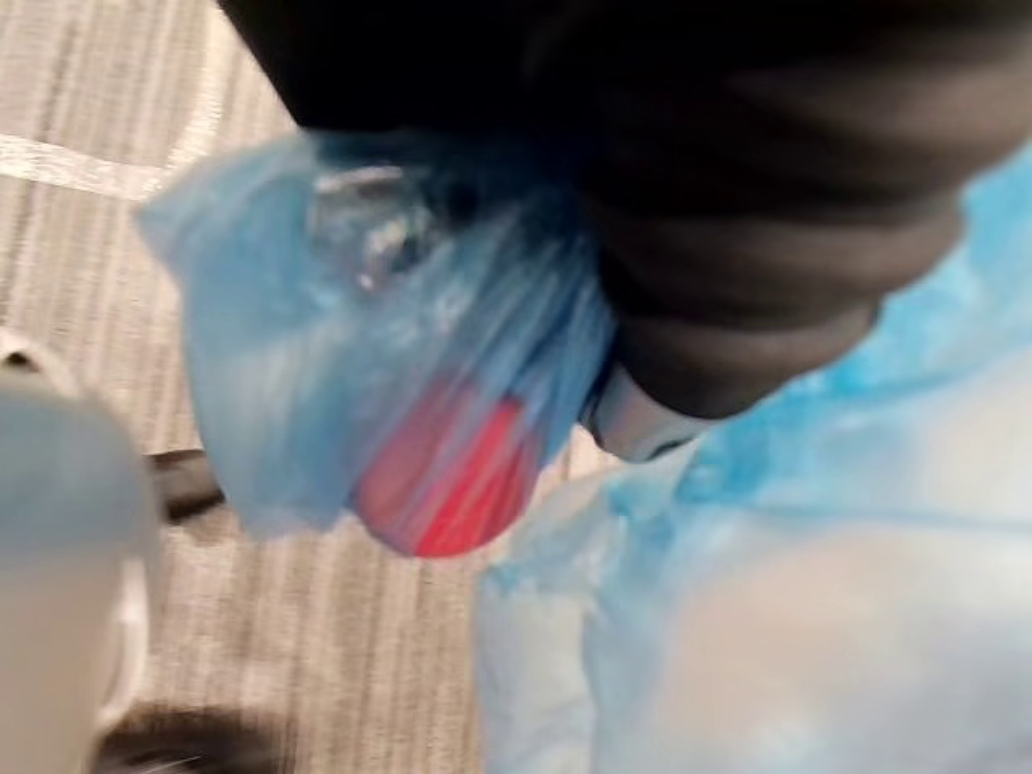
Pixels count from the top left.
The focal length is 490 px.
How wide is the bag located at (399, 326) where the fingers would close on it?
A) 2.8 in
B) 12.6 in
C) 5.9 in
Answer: A)
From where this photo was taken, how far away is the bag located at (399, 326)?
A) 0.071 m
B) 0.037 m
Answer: A)
